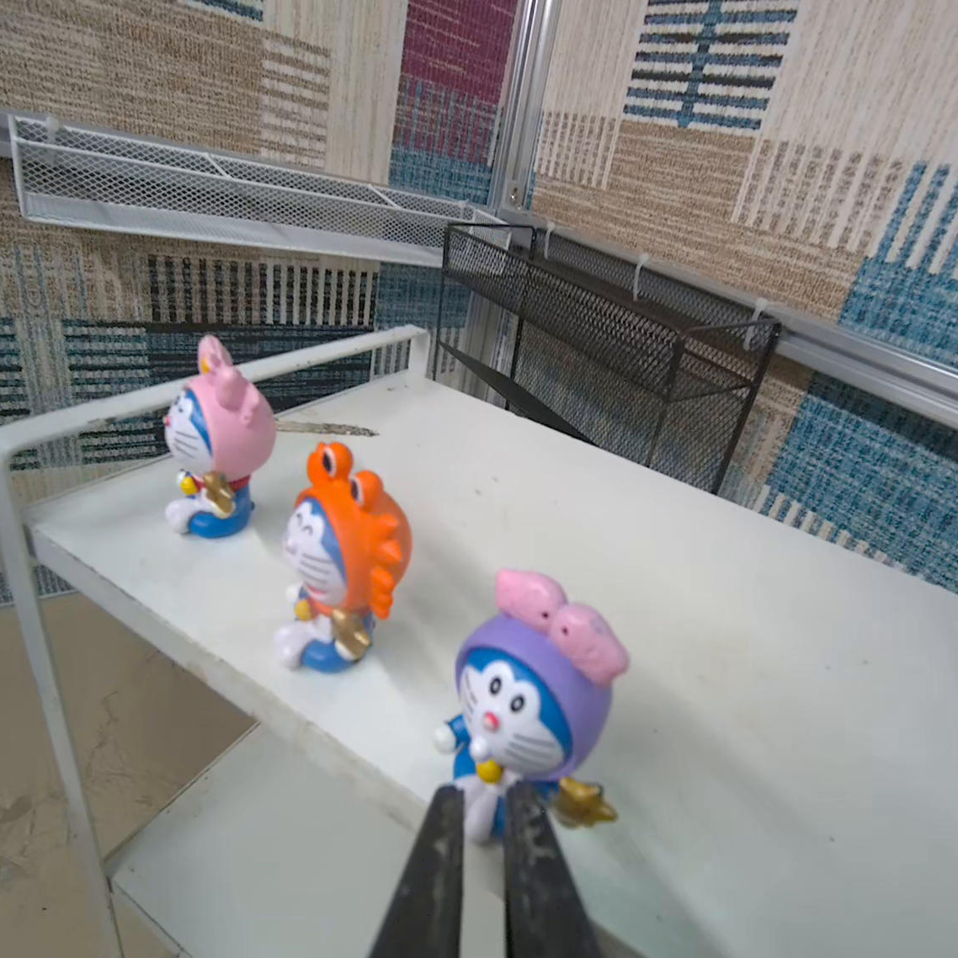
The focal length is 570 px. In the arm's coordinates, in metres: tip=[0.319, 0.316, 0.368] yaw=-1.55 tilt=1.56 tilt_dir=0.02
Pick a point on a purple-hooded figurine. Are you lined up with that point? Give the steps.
Purple-hooded figurine: at (521, 691)
Spot straight below the gripper: (458, 893)
Error right in the image ≈ 0.003 m
Error up in the image ≈ 0.010 m
Image right, in the arm's axes = (cos(yaw), sin(yaw)) = (cos(-1.55), sin(-1.55)) = (0.021, -1.000)
Image up, in the arm's axes = (-sin(yaw), cos(yaw)) = (1.000, 0.021)
Move = error right * image right + error up * image up = 0.003 * (0.021, -1.000) + 0.010 * (1.000, 0.021) = (0.010, -0.003) m
Goal = tip + move = (0.319, 0.316) + (0.010, -0.003) = (0.329, 0.313) m
Length of the move = sqrt(0.010^2 + (-0.003)^2) = 0.010 m
Lined up (within 0.02 m)? 0.010 < 0.02, so yes
